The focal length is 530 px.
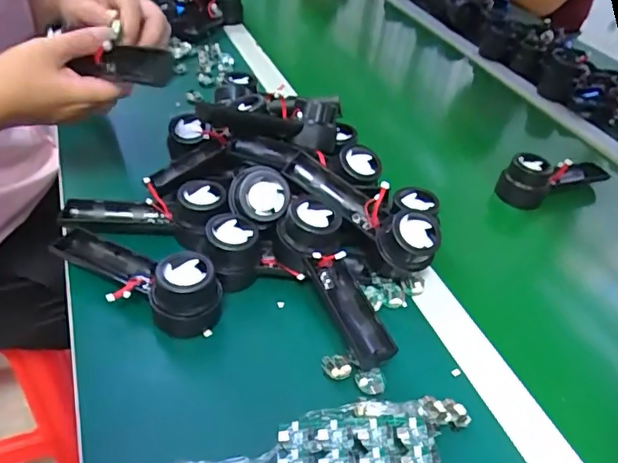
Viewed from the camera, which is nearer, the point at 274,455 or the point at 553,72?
the point at 274,455

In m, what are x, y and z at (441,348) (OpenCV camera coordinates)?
(0.116, 0.102, 0.460)

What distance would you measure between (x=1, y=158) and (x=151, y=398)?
0.36m

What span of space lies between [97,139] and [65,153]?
43mm

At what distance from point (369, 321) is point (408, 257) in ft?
0.25

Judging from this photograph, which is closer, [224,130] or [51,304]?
[224,130]

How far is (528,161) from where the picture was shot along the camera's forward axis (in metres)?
0.65

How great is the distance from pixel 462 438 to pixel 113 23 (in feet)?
1.51

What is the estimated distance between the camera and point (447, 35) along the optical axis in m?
1.01

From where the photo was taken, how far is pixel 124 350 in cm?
43.8

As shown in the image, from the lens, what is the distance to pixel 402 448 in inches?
14.12

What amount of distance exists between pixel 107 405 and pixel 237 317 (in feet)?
0.41

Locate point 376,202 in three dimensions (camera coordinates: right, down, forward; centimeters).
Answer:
(6.3, -2.8, 49.7)

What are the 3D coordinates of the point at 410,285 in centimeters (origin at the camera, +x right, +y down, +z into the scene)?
(9.6, 5.1, 50.0)

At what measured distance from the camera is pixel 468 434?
401 millimetres

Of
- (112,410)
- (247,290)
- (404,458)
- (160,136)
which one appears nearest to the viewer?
(404,458)

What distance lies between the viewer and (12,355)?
0.85 meters

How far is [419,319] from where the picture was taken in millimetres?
483

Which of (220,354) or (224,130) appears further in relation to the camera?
(224,130)

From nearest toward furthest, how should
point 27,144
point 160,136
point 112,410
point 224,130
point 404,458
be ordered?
point 404,458 → point 112,410 → point 224,130 → point 27,144 → point 160,136

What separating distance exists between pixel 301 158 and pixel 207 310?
179mm

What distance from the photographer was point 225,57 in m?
0.81

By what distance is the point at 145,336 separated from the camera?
0.44 metres
